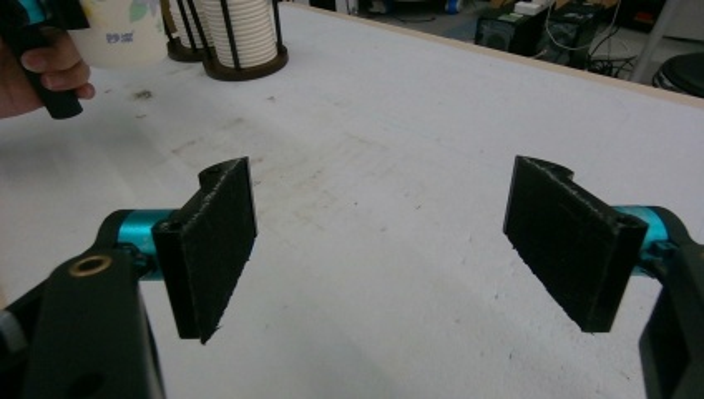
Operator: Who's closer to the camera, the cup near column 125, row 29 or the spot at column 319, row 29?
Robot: cup near column 125, row 29
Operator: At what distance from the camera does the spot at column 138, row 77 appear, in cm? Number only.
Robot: 45
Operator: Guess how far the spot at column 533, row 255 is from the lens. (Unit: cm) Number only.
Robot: 10
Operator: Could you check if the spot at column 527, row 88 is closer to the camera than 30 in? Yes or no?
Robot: yes
